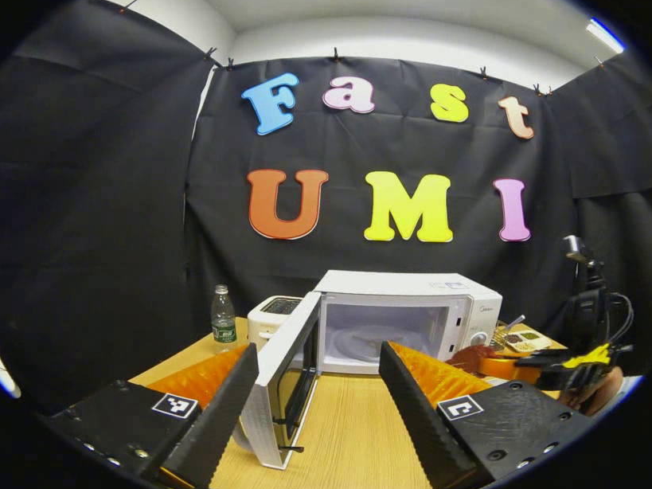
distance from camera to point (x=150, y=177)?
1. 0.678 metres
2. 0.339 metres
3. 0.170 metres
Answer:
1. 0.678 metres
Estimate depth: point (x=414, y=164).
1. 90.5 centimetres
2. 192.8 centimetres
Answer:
1. 90.5 centimetres
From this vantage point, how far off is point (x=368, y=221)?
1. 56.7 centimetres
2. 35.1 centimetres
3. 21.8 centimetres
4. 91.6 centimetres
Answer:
4. 91.6 centimetres
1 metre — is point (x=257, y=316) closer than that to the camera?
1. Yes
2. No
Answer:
1. Yes
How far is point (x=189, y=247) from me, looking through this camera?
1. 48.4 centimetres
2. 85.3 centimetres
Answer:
2. 85.3 centimetres
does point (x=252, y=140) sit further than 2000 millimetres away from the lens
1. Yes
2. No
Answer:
2. No
